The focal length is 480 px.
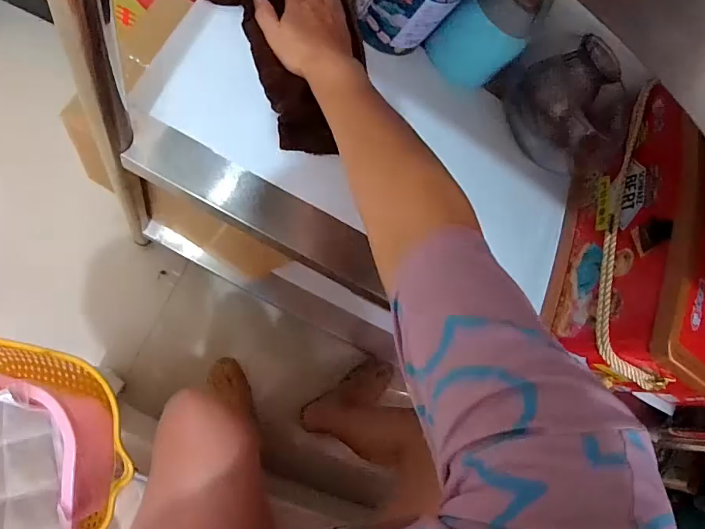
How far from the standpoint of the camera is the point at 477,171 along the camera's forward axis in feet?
1.98

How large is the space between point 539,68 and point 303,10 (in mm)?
287

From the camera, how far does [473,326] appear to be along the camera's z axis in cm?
26.6

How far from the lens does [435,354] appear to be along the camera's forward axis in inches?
10.57

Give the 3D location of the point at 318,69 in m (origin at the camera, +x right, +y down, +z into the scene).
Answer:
(-0.027, -0.186, 0.430)

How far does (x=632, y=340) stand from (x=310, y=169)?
1.237 feet

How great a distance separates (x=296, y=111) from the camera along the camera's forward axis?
18.35 inches

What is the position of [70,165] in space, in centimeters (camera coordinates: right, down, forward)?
(-60.5, -20.8, 88.1)

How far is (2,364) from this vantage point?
336 mm

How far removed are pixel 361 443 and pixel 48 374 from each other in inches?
20.88

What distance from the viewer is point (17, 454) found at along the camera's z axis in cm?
31.6

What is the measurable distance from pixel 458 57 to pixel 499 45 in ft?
0.20

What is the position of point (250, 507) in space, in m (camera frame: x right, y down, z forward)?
(-0.101, 0.286, 0.496)

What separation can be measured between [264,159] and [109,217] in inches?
23.58

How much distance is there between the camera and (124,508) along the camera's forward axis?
455mm

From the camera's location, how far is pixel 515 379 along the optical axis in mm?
232

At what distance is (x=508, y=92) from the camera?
55.0cm
